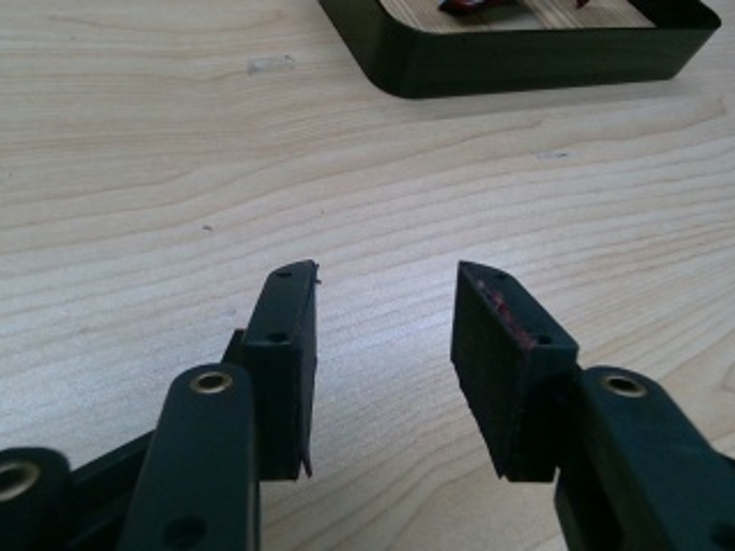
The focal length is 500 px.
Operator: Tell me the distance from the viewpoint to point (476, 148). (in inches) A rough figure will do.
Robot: 8 in
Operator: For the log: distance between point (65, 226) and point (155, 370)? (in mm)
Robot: 55 mm
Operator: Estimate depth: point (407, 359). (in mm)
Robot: 146 mm
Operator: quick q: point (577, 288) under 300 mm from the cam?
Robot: yes
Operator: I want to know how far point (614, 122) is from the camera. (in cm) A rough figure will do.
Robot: 25 cm
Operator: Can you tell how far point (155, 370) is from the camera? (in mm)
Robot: 125 mm
